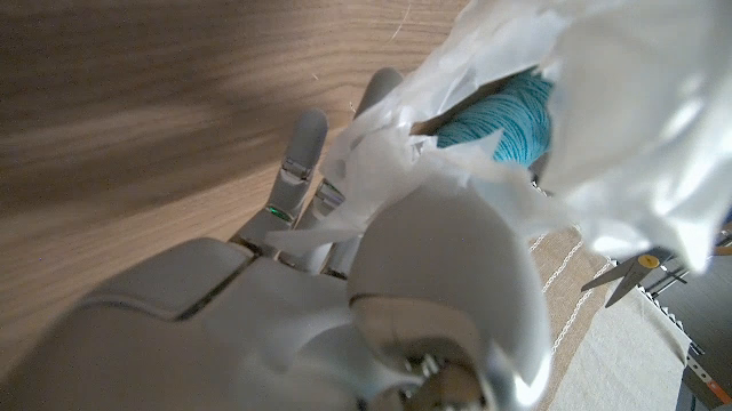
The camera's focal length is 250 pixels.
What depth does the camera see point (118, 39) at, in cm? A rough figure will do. 9 cm
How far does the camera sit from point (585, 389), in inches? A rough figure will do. 28 in
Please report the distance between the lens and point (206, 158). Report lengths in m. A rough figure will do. 0.14 m
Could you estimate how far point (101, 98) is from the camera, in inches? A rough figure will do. 4 in
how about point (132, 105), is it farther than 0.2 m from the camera No
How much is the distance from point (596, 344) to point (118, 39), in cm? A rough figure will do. 113 cm
